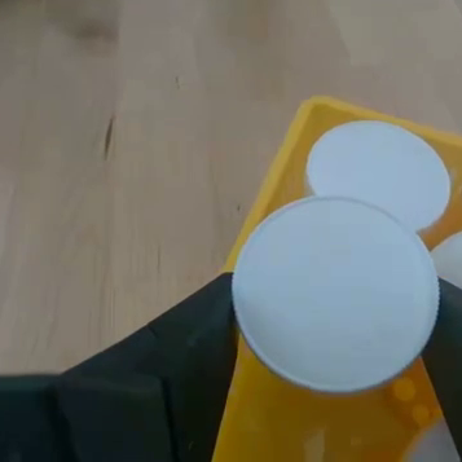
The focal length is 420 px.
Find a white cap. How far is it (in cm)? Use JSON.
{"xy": [335, 281], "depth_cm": 10.5}
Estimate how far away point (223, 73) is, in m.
0.25
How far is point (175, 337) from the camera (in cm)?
7.0
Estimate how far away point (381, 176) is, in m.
0.14
